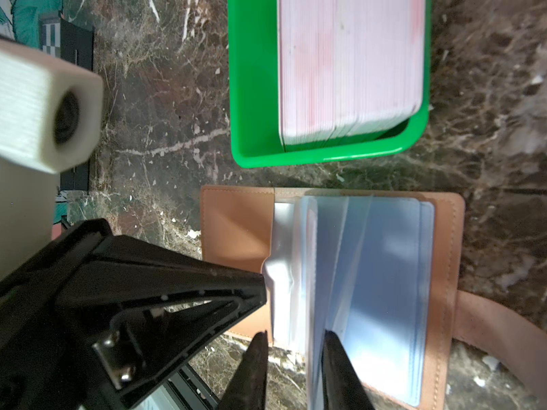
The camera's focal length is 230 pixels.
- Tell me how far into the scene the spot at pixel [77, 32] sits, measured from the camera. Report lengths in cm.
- Roughly 36.4 centimeters.
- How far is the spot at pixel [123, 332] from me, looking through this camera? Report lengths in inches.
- Its depth is about 4.0 inches.
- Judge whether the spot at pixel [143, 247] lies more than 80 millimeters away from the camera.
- yes
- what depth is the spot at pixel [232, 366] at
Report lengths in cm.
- Estimated at 20.6 centimeters.
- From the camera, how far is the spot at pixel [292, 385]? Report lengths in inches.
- That's 6.4 inches.
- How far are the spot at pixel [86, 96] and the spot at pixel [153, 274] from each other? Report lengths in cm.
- Around 6.6 centimeters, point to point.
